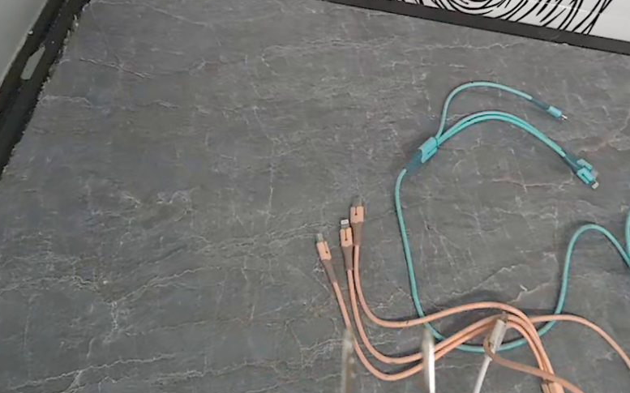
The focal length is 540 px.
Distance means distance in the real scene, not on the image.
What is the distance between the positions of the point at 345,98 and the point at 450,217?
141 millimetres

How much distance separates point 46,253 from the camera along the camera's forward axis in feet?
1.41

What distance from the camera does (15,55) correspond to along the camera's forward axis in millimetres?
554

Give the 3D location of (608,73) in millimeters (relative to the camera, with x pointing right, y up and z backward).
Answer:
(313, 122, -530)

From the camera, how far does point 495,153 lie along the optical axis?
48.2cm

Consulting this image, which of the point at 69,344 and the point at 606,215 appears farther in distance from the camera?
the point at 606,215

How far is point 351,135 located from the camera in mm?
483

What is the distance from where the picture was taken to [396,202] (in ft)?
1.50

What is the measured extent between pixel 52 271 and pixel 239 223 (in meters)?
0.13

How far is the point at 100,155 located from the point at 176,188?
67 millimetres

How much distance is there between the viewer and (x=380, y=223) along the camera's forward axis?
44.9 centimetres

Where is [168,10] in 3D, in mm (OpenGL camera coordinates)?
(-138, 170, -534)

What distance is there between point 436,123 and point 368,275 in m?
0.15

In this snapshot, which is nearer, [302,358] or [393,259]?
[302,358]

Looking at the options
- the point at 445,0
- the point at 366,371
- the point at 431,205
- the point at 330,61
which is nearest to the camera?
the point at 366,371

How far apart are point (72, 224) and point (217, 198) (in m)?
0.10

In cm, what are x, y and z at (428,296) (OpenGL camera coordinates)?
(9.0, -7.1, -42.4)

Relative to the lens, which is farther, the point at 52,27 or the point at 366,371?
the point at 52,27

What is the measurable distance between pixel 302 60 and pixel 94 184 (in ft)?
0.67

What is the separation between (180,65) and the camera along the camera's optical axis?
0.51 meters

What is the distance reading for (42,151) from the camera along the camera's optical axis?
46.3 cm

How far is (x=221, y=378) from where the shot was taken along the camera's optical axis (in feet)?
1.30

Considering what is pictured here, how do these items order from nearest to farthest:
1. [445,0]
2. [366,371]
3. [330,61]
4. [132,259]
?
[366,371] < [132,259] < [330,61] < [445,0]
